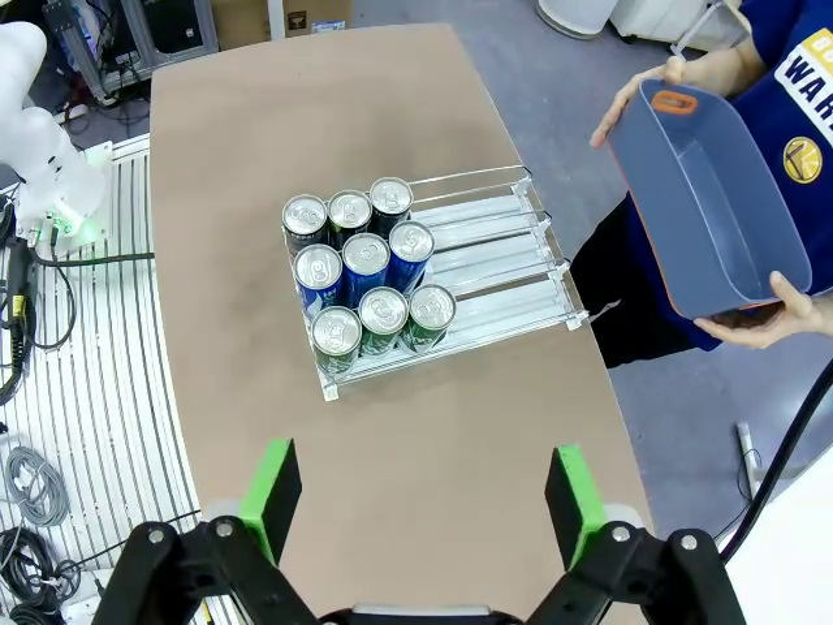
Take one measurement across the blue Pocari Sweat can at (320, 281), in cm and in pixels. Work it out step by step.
Real size: about 4.7 cm
Endpoints: (297, 281), (341, 281)
Size in the image = 341 - 297 = 44 px
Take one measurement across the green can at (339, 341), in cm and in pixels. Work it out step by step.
Real size: about 4.7 cm
Endpoints: (313, 341), (359, 341)
Size in the image = 359 - 313 = 46 px
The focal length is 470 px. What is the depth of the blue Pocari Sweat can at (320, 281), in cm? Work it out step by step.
Distance from the camera = focal length * real size / size in the image = 470 * 4.7 / 44 = 50.2 cm
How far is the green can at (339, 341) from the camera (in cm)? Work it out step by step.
Distance from the camera = focal length * real size / size in the image = 470 * 4.7 / 46 = 48.0 cm
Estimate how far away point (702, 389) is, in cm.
165.6
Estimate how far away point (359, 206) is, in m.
0.528
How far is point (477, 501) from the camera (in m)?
0.573
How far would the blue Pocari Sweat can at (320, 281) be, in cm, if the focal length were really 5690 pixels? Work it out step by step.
Distance from the camera = focal length * real size / size in the image = 5690 * 4.7 / 44 = 607.8 cm
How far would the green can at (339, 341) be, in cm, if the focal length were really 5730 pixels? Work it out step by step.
Distance from the camera = focal length * real size / size in the image = 5730 * 4.7 / 46 = 585.5 cm
